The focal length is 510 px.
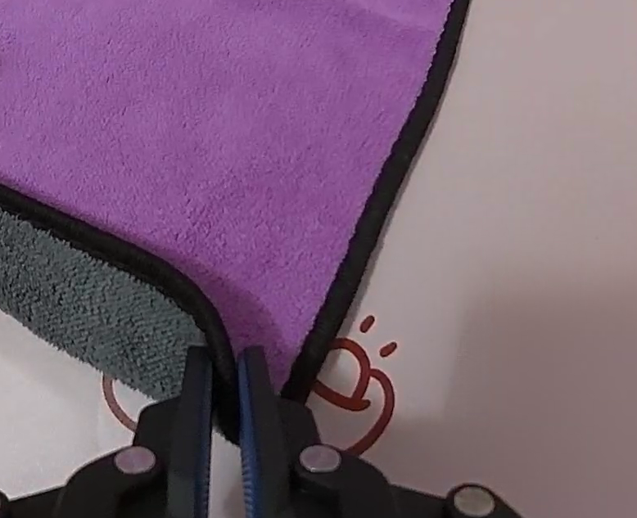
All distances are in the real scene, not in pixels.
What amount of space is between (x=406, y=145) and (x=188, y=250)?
8.2cm

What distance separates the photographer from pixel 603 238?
165mm

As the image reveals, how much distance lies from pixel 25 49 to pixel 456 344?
20.6 cm

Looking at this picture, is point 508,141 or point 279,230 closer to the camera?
point 279,230

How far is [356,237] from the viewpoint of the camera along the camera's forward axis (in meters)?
0.155

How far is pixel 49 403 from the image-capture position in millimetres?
132

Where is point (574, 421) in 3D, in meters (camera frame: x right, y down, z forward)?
(0.085, 0.052, 0.142)

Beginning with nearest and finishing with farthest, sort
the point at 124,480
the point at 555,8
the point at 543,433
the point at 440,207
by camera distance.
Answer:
the point at 124,480, the point at 543,433, the point at 440,207, the point at 555,8

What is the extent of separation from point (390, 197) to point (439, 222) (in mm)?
18

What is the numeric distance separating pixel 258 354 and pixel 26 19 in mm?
190

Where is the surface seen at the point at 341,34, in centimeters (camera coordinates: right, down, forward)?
(1.2, -8.8, 18.5)

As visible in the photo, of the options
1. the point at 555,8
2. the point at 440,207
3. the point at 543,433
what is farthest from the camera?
the point at 555,8

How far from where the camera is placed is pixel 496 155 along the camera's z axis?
0.174 m

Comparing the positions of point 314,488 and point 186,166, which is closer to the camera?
point 314,488

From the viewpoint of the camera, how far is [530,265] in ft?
0.523

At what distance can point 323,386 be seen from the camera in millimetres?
141

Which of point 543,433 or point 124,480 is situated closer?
point 124,480

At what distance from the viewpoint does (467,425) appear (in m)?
0.140

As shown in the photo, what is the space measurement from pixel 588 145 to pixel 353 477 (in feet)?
0.553

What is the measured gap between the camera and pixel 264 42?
18.1cm

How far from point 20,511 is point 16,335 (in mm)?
94

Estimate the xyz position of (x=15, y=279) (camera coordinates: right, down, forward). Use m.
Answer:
(-0.092, 0.007, 0.133)

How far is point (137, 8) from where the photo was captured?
18.6cm
